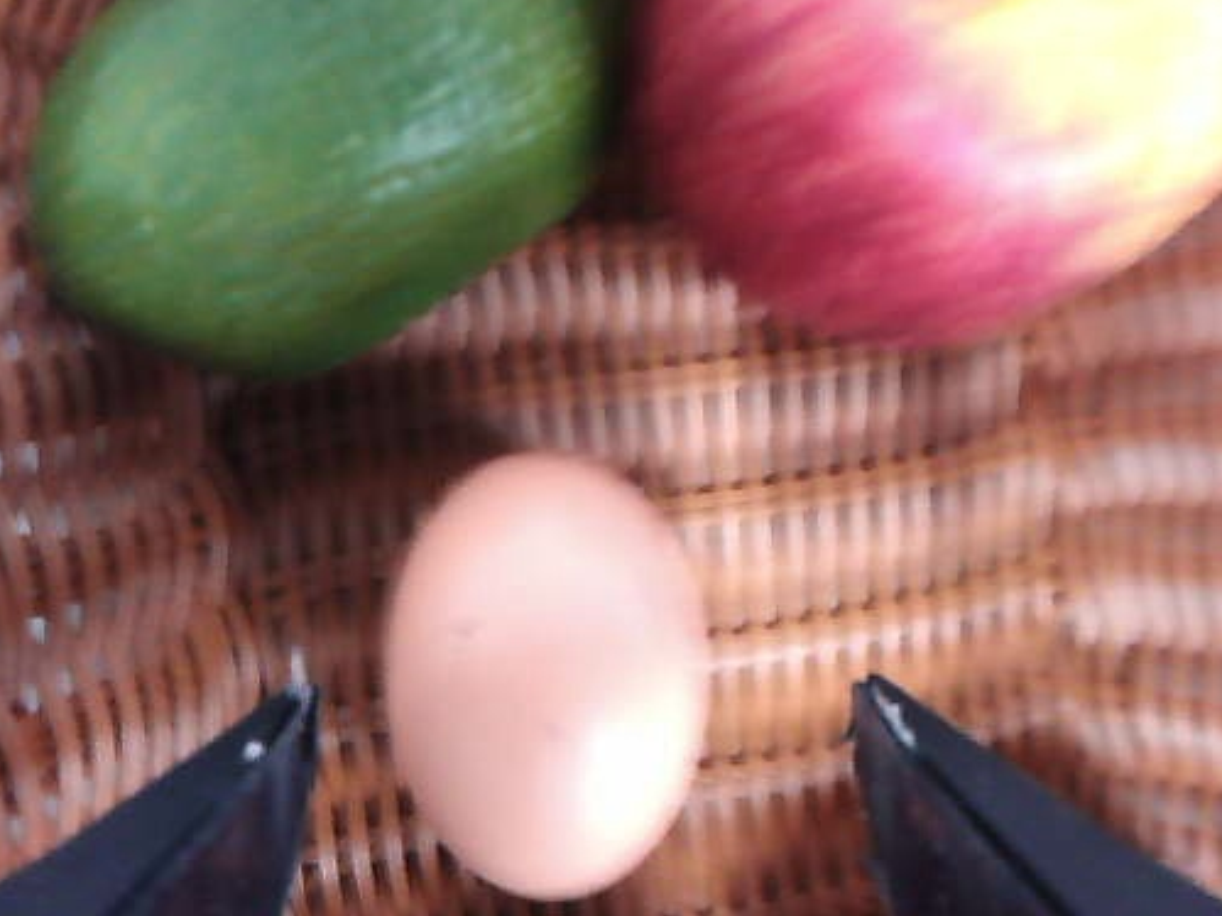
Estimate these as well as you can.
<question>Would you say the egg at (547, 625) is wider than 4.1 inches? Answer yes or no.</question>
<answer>no</answer>
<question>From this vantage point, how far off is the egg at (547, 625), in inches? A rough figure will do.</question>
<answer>About 5 inches.</answer>
